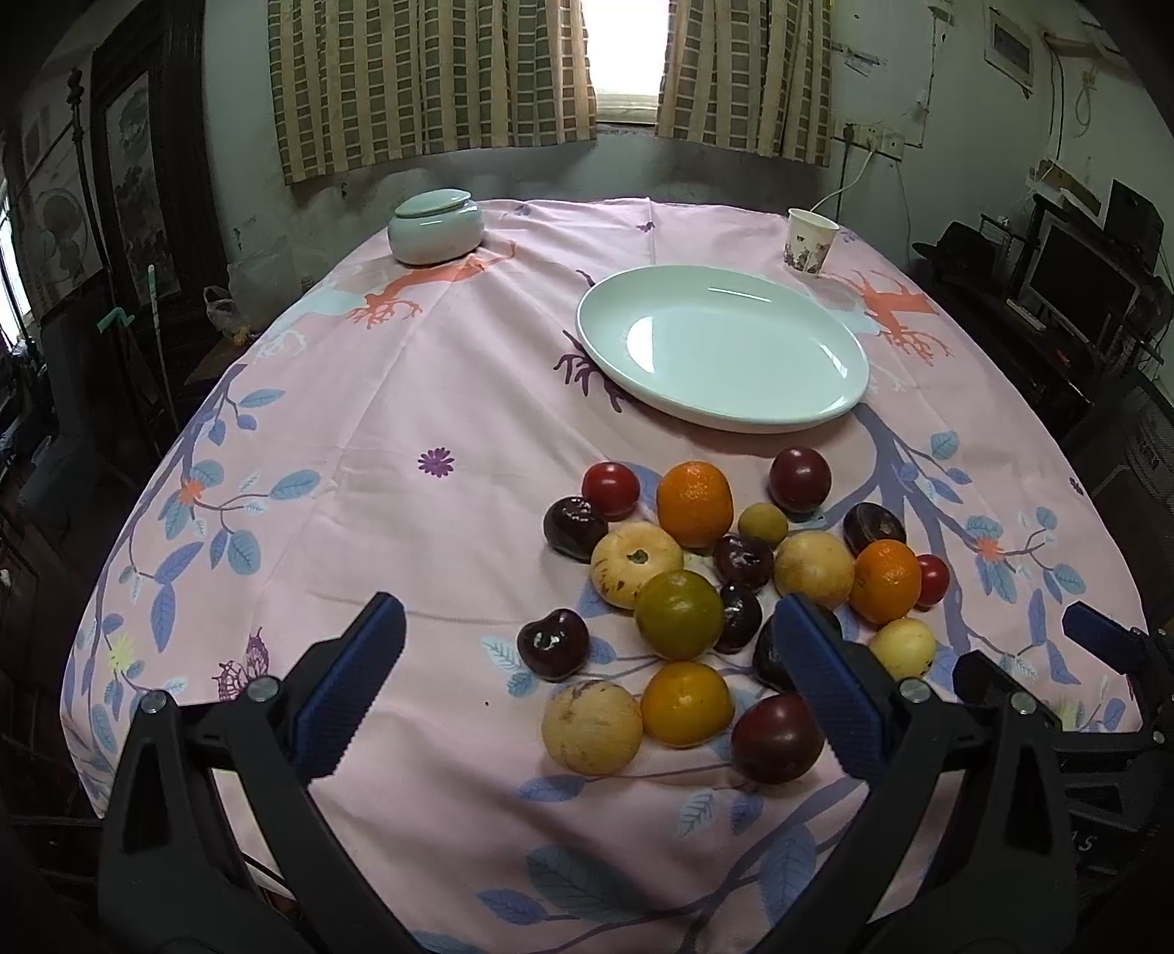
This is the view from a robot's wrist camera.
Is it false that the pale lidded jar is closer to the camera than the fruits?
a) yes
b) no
a

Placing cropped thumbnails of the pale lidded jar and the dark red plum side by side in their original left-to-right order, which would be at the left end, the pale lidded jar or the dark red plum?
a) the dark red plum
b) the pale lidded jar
b

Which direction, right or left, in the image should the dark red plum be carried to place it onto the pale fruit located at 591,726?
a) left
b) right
a

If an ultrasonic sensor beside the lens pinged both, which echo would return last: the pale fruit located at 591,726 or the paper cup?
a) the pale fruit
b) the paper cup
b

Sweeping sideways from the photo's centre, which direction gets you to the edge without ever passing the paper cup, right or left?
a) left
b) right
a

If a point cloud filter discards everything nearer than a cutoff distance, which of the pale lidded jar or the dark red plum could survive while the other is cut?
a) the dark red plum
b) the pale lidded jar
b

